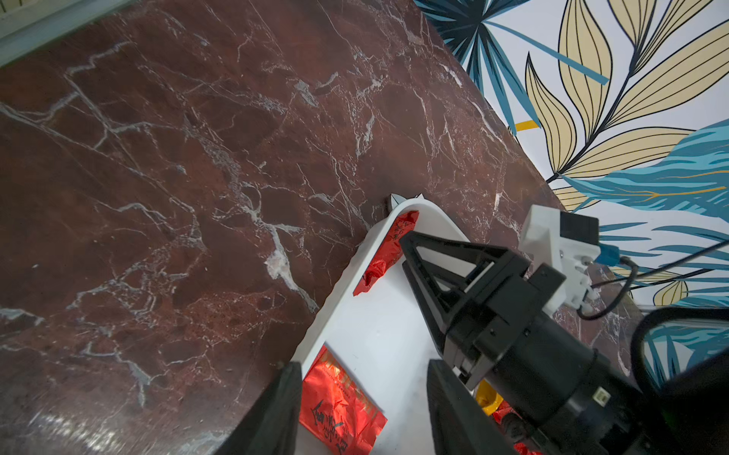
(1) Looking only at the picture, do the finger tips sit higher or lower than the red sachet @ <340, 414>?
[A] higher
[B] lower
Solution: [A] higher
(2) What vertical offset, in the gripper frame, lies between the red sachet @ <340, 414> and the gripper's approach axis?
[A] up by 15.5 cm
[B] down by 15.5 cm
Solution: [B] down by 15.5 cm
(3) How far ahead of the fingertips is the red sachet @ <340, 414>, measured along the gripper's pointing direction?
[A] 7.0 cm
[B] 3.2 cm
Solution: [A] 7.0 cm
